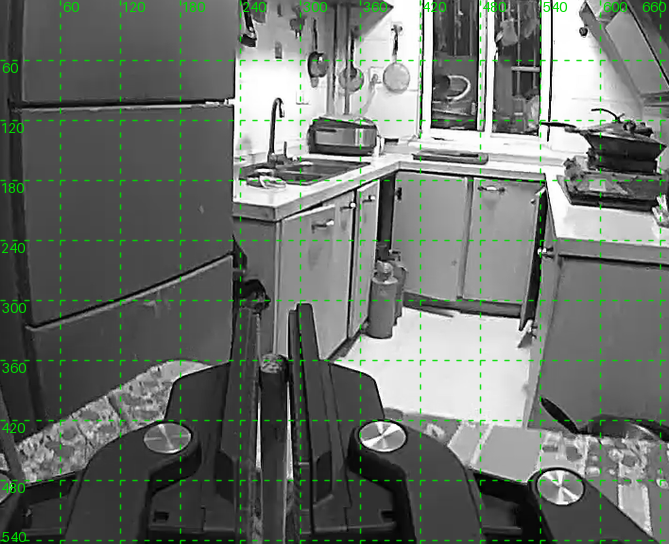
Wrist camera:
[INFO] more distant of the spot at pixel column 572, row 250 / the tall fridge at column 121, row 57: the spot at pixel column 572, row 250
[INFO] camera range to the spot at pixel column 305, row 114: 3.12 meters
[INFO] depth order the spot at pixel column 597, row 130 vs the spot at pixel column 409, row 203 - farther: the spot at pixel column 409, row 203
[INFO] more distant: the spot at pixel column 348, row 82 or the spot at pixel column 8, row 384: the spot at pixel column 348, row 82
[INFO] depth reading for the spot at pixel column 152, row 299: 1.08 meters
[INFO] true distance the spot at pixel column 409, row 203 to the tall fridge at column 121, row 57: 2.27 meters
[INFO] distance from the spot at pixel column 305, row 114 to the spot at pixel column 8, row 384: 2.49 meters
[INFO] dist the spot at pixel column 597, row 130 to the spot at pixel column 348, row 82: 1.78 meters
